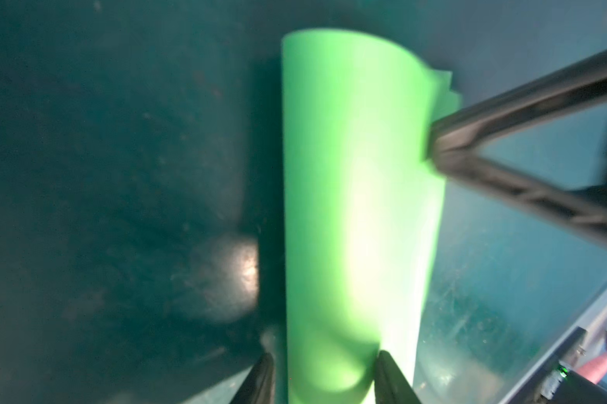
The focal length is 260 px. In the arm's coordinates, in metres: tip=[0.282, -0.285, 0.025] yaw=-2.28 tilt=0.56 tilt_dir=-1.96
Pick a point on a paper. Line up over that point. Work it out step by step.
Paper: pixel (359, 200)
Going straight down, the gripper lands at: (322, 354)
Gap right in the picture ≈ 0.006 m
Gap up in the picture ≈ 0.056 m
Picture right, in the arm's axes = (cos(yaw), sin(yaw)) = (cos(-2.28), sin(-2.28)) = (-0.651, -0.759)
Picture up, in the arm's axes = (-sin(yaw), cos(yaw)) = (0.759, -0.651)
Move = gap right * picture right + gap up * picture up = 0.006 * (-0.651, -0.759) + 0.056 * (0.759, -0.651) = (0.039, -0.041) m
Target = tip + move = (0.282, -0.285) + (0.039, -0.041) = (0.321, -0.326) m
Distance to move = sqrt(0.039^2 + (-0.041)^2) = 0.057 m
Lined up to begin with (within 0.02 m)? 0.057 >= 0.02, so no
